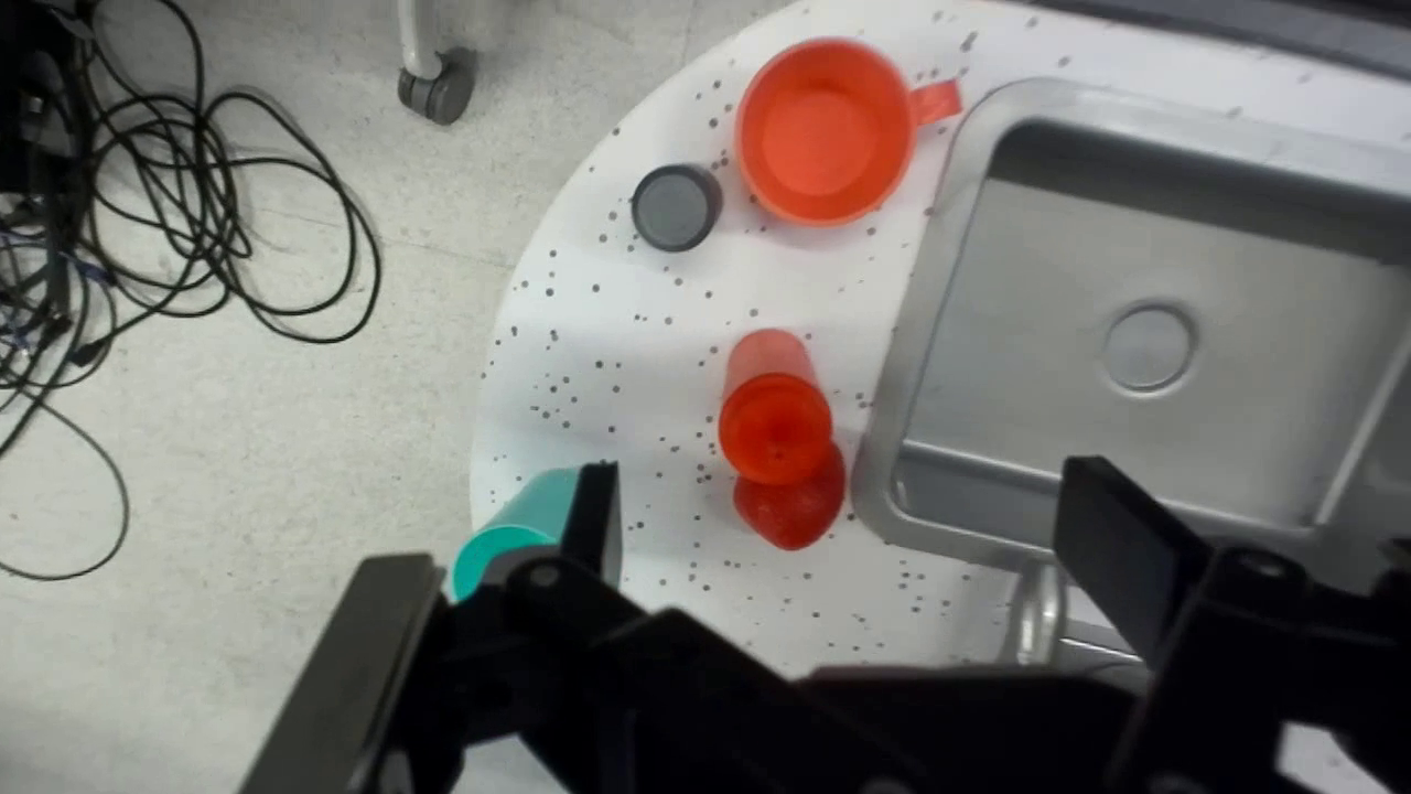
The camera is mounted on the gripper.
1. What's nearer the camera in this picture, the grey cylinder or the desk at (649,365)?
The grey cylinder is closer.
2. Ignore everything else; how wide is the grey cylinder?
Somewhere near 1.2 inches.
3. Which one is closer to the lens, the orange cup or the sink, in this image?
It looks like the orange cup is nearer.
